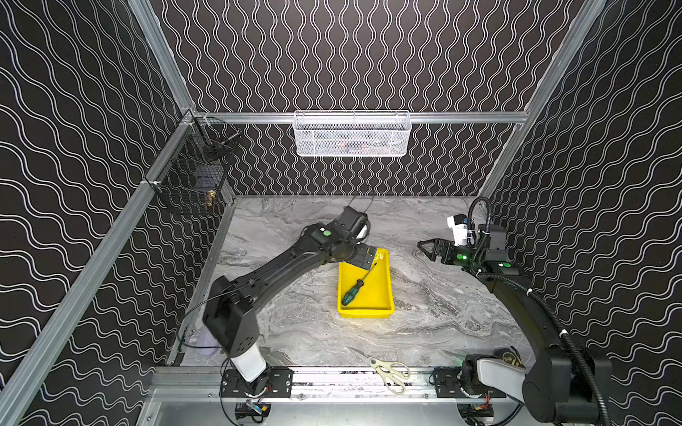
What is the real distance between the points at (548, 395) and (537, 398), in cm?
3.1
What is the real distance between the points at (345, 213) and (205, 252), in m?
0.745
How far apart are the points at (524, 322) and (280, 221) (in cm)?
91.0
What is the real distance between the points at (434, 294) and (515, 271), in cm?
38.3
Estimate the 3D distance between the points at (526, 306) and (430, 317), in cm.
41.4
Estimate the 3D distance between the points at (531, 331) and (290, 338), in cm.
64.8
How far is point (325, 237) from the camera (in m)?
0.570
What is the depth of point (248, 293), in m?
0.453
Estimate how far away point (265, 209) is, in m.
1.184
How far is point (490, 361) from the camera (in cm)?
62.9
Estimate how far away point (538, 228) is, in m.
0.906
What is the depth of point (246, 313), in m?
0.423
